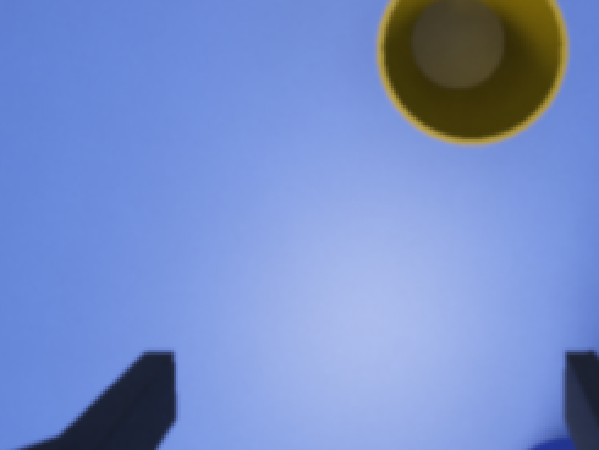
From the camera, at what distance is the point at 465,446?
0.488 metres

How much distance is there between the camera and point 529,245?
1.463ft

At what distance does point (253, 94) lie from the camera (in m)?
0.445

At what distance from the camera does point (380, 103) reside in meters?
0.436

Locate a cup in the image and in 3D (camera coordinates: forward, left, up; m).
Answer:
(473, 50), at (0.415, -0.100, 0.101)

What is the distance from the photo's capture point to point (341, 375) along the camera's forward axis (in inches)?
19.15

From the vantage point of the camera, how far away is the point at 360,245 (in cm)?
46.1

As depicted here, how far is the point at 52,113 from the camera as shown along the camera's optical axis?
0.466m

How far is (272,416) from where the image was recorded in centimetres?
50.1
